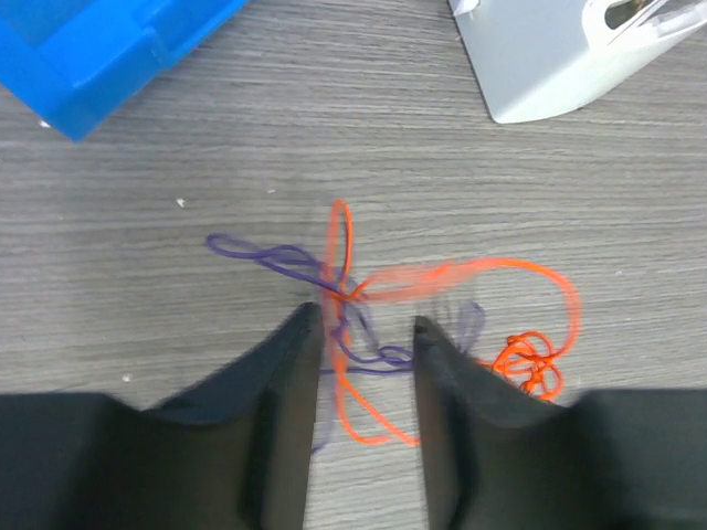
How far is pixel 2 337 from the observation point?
182 millimetres

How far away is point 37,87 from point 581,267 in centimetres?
23.5

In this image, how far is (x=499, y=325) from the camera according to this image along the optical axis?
0.753ft

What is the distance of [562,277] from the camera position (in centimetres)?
23.7

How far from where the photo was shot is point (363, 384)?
21.4 cm

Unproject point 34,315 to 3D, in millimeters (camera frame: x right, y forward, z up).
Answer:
(-120, 185, -19)

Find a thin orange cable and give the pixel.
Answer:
[526, 268]

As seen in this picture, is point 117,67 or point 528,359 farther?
point 528,359

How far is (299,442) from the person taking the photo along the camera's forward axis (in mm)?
89

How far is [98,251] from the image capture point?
18.9 cm

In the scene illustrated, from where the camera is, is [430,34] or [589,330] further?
[589,330]

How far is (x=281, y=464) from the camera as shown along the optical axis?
0.235 ft

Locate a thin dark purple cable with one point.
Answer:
(260, 255)

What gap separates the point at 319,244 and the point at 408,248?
0.04 meters

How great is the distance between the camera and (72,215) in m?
0.19

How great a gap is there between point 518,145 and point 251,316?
15.1 cm

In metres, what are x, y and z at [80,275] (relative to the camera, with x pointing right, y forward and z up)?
(-0.105, 0.188, -0.004)

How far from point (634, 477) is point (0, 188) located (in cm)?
21.7

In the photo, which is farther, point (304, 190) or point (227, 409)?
point (304, 190)
